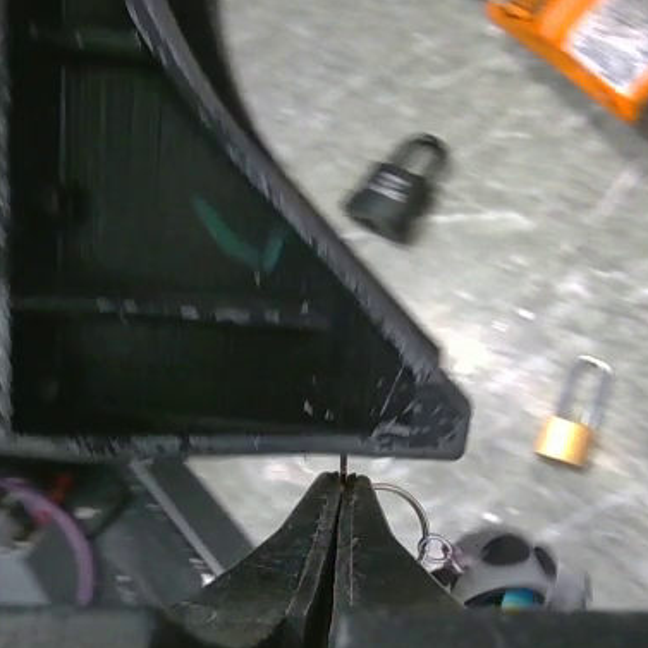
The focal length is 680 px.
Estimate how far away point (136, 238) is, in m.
0.11
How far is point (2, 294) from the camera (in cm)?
9.7
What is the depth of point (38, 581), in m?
0.57
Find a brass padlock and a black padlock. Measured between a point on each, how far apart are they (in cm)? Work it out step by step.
Brass padlock: at (566, 439), depth ~ 42.2 cm
Black padlock: at (394, 195), depth ~ 51.4 cm
Offset across the image ~ 20.9 cm
Depth offset = 51.4 - 42.2 = 9.2 cm
Distance = sqrt(offset across the image**2 + depth offset**2) = sqrt(20.9**2 + 9.2**2) = 22.8 cm
